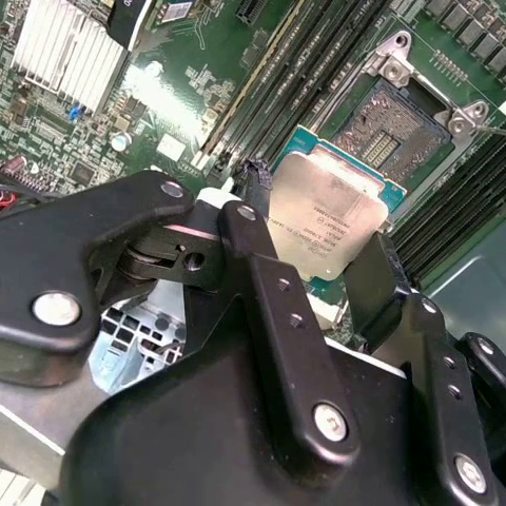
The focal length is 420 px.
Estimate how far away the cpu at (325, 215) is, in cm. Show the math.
True size ≈ 4.1 cm
Opposite edges: (273, 183), (366, 241)
Size in pixels = √((366 − 273)² + (241 − 183)²) = 110 px
Depth = focal length × true size ÷ size in pixels = 420 × 4.1 ÷ 110 = 15.7 cm
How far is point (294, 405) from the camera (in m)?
0.062
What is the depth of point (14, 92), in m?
0.222
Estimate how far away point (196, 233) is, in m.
0.105
